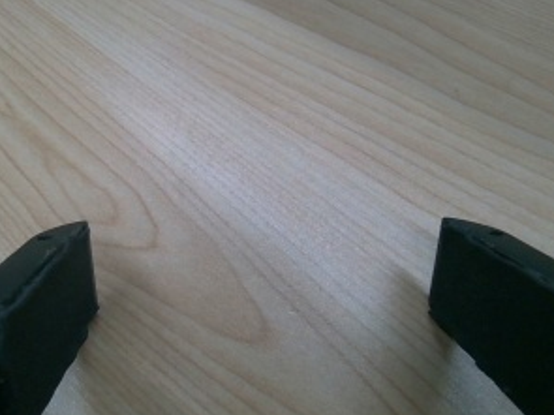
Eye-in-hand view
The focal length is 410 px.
(1) The spot at 207,355 is how far from the camera? Tell me briefly.
Solution: Around 9.3 cm.
(2) What depth does the camera see the spot at 357,318 at? Tell me briefly.
Solution: Roughly 10.1 cm from the viewpoint.
(3) Tell me how much more distant the spot at 81,89 is than the spot at 72,250. Tell me briefly.
Solution: Something like 5.6 cm.
(4) How far from the camera would you say the spot at 117,263 is? Tell me briefly.
Solution: It's 10.1 cm away.
